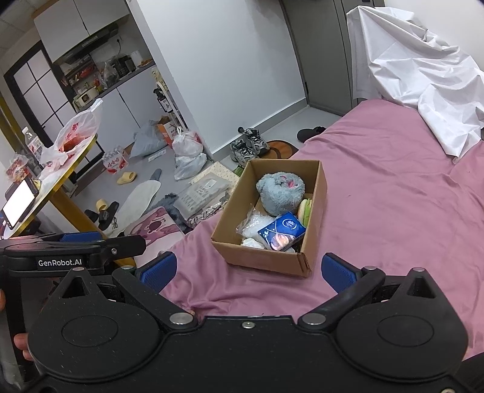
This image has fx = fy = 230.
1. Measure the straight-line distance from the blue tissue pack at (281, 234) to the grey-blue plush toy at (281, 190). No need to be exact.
8 centimetres.
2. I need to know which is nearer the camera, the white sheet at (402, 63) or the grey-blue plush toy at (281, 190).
The grey-blue plush toy.
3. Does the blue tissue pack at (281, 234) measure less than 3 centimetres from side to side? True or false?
False.
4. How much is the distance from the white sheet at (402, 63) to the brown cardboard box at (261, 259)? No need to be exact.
78 centimetres.
